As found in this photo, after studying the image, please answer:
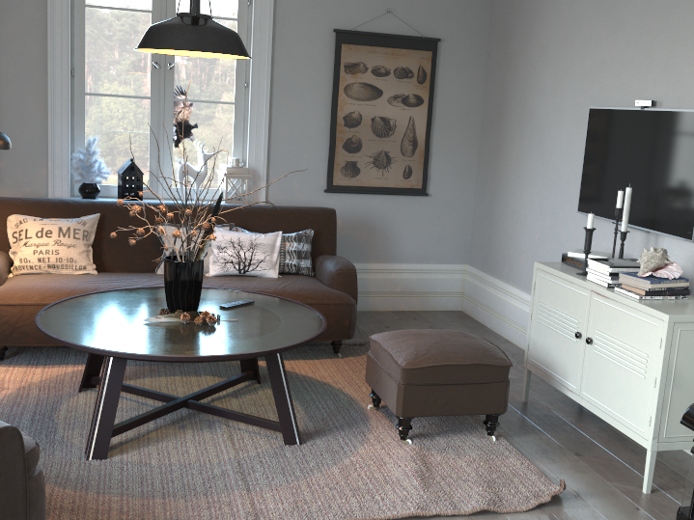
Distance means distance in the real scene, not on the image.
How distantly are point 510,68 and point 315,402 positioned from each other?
291cm

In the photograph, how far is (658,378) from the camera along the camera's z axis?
3.39 meters

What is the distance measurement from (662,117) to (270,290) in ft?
7.52

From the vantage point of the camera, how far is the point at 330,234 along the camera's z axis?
18.4 feet

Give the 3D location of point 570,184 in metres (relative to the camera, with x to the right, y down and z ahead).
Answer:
(1.34, -0.45, 5.10)

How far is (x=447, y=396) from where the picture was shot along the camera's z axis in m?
3.79

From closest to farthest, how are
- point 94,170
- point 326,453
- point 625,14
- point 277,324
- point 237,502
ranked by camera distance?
point 237,502
point 326,453
point 277,324
point 625,14
point 94,170

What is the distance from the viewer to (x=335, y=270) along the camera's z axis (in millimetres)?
5132

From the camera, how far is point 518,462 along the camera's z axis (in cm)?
369

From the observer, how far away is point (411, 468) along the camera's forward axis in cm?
350

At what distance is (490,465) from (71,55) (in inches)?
151

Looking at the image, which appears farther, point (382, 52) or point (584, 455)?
point (382, 52)

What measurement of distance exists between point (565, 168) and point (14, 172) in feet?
11.5

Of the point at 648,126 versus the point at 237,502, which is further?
the point at 648,126

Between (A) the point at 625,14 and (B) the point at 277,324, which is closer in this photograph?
(B) the point at 277,324

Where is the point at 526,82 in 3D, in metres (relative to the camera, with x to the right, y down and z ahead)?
(1.19, -1.18, 5.68)

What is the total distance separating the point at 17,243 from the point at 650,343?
11.5ft

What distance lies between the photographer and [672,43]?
418cm

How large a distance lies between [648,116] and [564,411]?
5.15 ft

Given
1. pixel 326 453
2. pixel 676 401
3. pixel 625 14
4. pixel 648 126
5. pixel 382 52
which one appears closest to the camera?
pixel 676 401

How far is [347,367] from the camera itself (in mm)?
4934

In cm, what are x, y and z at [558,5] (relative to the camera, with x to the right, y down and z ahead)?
(130, -157, 527)

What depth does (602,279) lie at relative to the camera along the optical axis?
12.7 feet
